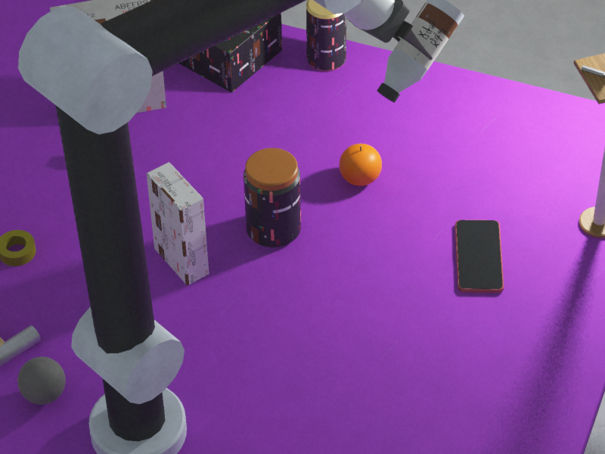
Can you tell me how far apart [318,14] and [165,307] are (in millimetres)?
571

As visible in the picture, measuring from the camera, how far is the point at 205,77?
9.870ft

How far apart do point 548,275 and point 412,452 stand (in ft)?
1.263

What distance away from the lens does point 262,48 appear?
117.99 inches

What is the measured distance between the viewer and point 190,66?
301.8 cm

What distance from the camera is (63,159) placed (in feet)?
9.475

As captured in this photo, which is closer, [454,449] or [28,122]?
[454,449]

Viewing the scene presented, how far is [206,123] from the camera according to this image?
293.8 centimetres

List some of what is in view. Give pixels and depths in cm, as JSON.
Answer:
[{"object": "ball", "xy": [41, 380], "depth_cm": 251.7}, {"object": "jar", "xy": [272, 197], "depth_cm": 266.9}]

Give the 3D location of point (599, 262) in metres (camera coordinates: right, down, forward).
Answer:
(0.446, 0.053, 2.730)

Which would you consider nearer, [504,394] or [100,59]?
[100,59]

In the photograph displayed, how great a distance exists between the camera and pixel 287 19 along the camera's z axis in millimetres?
4432

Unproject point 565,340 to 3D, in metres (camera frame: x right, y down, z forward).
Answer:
(0.380, 0.165, 2.630)

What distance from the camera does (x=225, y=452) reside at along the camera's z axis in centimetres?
250.5

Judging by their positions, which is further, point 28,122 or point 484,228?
point 28,122

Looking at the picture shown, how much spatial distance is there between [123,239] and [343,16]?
892 millimetres

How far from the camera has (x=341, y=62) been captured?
118.65 inches

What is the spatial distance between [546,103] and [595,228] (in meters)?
0.288
